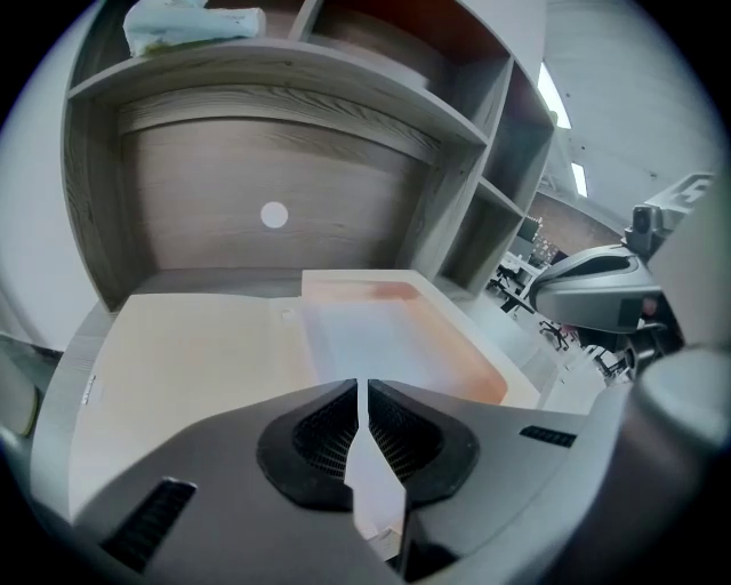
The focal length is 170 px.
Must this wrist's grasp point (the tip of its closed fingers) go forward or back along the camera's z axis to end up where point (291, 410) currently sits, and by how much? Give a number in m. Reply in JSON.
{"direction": "back", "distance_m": 0.050}

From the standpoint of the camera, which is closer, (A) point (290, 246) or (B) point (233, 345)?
(B) point (233, 345)

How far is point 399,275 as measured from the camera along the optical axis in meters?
0.33

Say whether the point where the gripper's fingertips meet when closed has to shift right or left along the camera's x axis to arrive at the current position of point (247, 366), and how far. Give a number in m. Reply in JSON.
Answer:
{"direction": "left", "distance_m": 0.142}

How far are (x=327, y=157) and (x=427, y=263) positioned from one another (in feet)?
0.93

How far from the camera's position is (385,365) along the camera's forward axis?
0.723 ft

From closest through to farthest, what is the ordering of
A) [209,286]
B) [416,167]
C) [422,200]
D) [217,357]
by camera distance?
[217,357] → [209,286] → [416,167] → [422,200]

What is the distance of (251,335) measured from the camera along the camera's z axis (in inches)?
7.76

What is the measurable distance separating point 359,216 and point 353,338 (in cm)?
25.1

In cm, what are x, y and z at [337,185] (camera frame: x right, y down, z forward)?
(-5.1, -20.4, 29.1)

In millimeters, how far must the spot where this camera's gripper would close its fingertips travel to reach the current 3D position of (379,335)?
153

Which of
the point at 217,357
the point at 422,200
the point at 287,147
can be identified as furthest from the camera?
the point at 422,200

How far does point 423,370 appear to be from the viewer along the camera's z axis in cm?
22.2

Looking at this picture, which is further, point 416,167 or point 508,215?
point 508,215

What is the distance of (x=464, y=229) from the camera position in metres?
0.46

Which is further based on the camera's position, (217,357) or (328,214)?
(328,214)

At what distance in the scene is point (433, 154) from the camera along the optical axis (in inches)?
11.39

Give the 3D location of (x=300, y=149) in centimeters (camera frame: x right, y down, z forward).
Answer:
(-10.6, -24.2, 22.8)

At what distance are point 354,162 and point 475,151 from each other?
217 mm

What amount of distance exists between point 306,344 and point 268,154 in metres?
0.31

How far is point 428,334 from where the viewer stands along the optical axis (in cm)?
27.6

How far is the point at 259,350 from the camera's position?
0.614 feet

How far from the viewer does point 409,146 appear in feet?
0.88

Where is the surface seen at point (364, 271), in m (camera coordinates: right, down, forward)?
(0.000, -0.041, 0.310)

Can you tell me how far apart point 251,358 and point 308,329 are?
86 mm

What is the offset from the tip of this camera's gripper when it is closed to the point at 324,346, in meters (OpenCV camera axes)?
(-0.062, 0.018, 0.114)

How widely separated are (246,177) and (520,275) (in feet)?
10.27
